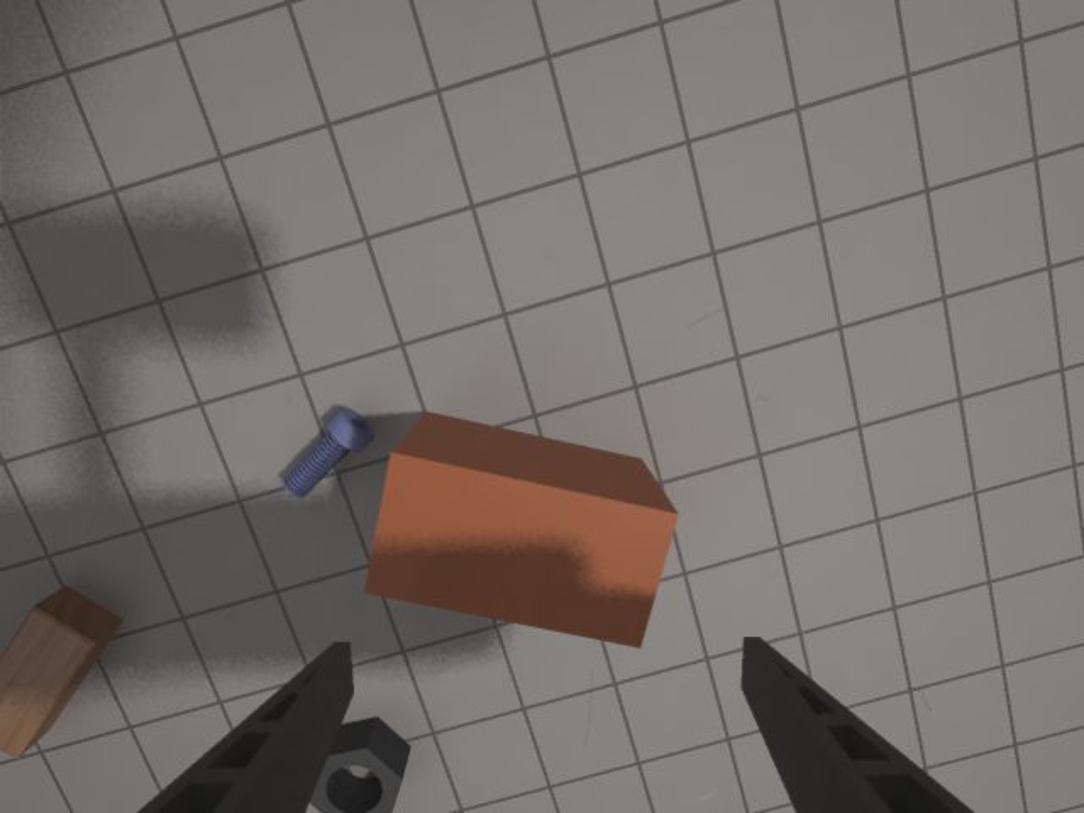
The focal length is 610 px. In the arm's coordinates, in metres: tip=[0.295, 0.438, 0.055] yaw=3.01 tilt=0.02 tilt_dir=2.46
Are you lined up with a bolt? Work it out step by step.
Bolt: pixel (329, 451)
Spot straight below the gripper: (545, 623)
Offset right in the picture ≈ -0.072 m
Offset up in the picture ≈ 0.040 m
Picture right, in the arm's axes = (cos(yaw), sin(yaw)) = (cos(3.01), sin(3.01)) = (-0.991, 0.131)
Picture up, in the arm's axes = (-sin(yaw), cos(yaw)) = (-0.131, -0.991)
Move = offset right × picture right + offset up × picture up = -0.072 × (-0.991, 0.131) + 0.040 × (-0.131, -0.991) = (0.066, -0.049) m
Goal = tip + move = (0.295, 0.438) + (0.066, -0.049) = (0.361, 0.389) m
Distance to move = √(0.066² + (-0.049)²) = 0.082 m
Lined up (within 0.02 m)? 0.082 ≥ 0.02, so no
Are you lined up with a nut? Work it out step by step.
Nut: pixel (366, 751)
Spot straight below the gripper: (545, 623)
Offset right in the picture ≈ -0.066 m
Offset up in the picture ≈ -0.072 m
Picture right, in the arm's axes = (cos(yaw), sin(yaw)) = (cos(3.01), sin(3.01)) = (-0.991, 0.131)
Picture up, in the arm's axes = (-sin(yaw), cos(yaw)) = (-0.131, -0.991)
Move = offset right × picture right + offset up × picture up = -0.066 × (-0.991, 0.131) + (-0.072) × (-0.131, -0.991) = (0.075, 0.063) m
Goal = tip + move = (0.295, 0.438) + (0.075, 0.063) = (0.370, 0.501) m
Distance to move = √(0.075² + 0.063²) = 0.098 m
Lined up (within 0.02 m)? 0.098 ≥ 0.02, so no
